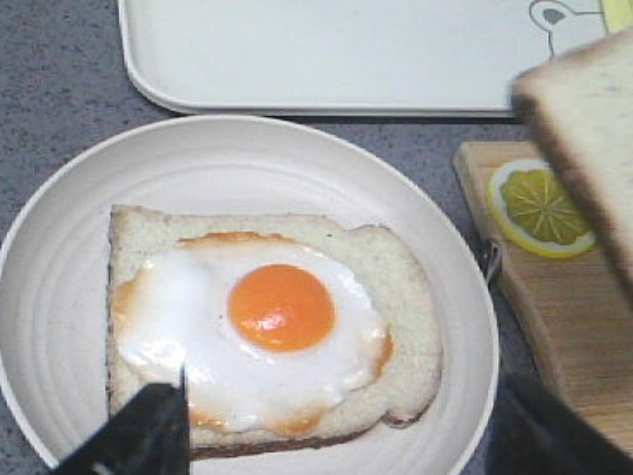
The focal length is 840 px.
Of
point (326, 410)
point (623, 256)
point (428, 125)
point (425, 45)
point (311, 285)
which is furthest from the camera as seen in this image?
point (425, 45)

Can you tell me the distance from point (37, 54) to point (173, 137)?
0.313ft

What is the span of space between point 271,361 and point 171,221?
77mm

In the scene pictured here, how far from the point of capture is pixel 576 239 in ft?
1.31

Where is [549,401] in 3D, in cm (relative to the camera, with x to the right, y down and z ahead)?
(2.9, 2.0, 10.4)

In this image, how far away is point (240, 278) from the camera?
0.34 meters

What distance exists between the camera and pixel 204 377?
0.31 metres

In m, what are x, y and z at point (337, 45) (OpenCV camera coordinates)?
(0.012, -0.108, 0.475)

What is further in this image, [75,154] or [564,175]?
[75,154]

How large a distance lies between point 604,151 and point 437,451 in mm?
142

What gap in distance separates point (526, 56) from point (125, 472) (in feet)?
1.51

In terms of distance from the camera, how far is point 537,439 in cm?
9.7

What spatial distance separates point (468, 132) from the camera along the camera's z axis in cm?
45.7

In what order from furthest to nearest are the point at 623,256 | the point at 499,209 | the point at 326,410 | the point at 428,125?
the point at 428,125 → the point at 499,209 → the point at 326,410 → the point at 623,256

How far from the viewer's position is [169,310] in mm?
320

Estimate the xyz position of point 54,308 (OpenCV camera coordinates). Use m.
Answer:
(-0.102, 0.028, 0.333)

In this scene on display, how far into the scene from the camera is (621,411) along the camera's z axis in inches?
13.84

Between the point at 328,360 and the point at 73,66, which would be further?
the point at 73,66

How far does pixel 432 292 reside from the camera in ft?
1.20

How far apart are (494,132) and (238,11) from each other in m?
0.16

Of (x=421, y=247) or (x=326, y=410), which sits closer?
(x=326, y=410)

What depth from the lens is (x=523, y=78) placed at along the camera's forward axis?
252mm
